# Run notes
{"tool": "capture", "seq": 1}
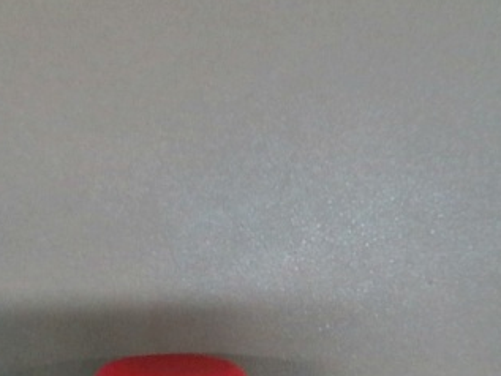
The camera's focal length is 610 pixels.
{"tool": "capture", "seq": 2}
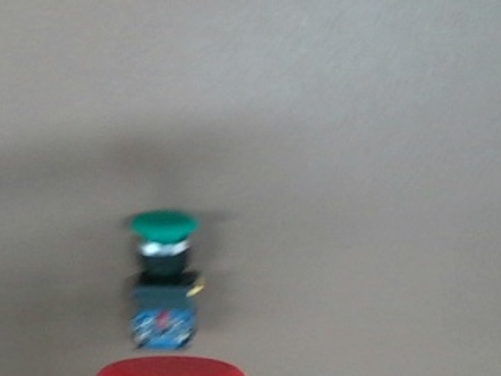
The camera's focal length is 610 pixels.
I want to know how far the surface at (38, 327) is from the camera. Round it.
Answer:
38 cm
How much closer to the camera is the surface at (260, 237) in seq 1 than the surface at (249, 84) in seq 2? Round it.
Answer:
18 cm
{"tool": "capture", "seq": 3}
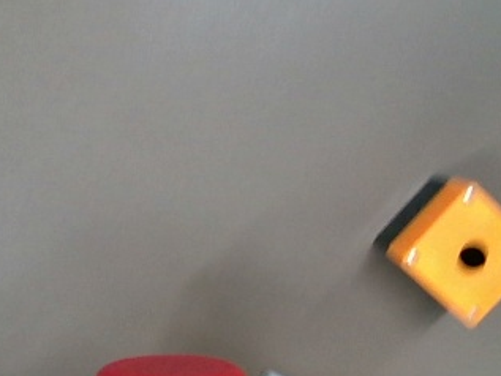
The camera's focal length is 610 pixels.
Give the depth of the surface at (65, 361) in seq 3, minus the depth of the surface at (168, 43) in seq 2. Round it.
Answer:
13 cm
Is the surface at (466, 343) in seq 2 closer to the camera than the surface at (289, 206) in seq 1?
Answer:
no
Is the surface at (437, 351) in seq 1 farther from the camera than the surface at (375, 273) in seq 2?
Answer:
no
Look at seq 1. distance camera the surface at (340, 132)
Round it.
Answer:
19 cm
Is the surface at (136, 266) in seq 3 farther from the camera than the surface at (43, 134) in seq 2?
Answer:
yes
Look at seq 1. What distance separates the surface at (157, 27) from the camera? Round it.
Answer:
19 cm
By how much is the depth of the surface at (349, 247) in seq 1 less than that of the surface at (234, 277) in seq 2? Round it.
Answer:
20 cm
